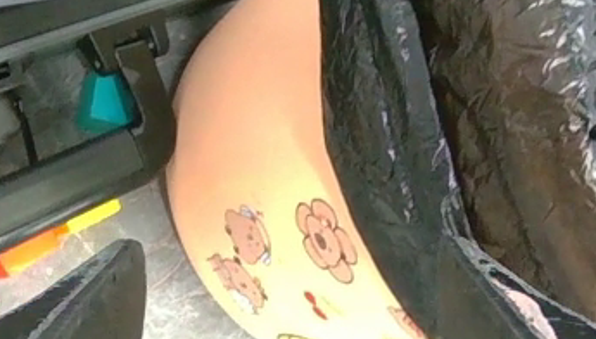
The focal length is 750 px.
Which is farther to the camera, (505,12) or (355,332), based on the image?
(355,332)

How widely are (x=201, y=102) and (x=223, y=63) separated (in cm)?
2.0

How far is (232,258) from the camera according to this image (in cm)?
31.2

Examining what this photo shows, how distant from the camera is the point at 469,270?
12.3 centimetres

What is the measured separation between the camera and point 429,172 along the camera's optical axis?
0.19m

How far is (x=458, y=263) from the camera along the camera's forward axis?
12.9 cm

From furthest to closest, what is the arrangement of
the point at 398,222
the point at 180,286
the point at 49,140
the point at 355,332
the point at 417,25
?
1. the point at 180,286
2. the point at 49,140
3. the point at 355,332
4. the point at 398,222
5. the point at 417,25

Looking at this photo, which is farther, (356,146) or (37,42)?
(37,42)

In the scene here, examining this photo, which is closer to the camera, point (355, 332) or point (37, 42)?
point (355, 332)

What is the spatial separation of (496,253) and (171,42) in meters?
0.25

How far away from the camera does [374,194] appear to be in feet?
0.69

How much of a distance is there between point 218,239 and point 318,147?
9.0 cm

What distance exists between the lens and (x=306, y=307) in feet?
0.94

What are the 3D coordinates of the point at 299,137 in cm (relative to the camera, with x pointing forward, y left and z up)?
(25.2, -0.1, 1.1)

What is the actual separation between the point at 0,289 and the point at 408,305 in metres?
0.19

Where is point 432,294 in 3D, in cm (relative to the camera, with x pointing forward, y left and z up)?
(21.0, -3.8, -3.5)

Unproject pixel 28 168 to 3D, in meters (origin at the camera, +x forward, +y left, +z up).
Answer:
(0.299, 0.108, 0.000)

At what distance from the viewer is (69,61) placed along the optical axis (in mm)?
354

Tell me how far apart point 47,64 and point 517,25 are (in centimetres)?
24.9

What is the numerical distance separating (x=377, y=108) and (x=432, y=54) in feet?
0.07

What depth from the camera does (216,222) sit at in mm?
312

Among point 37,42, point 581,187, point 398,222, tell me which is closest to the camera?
point 581,187

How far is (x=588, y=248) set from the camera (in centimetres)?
16.3
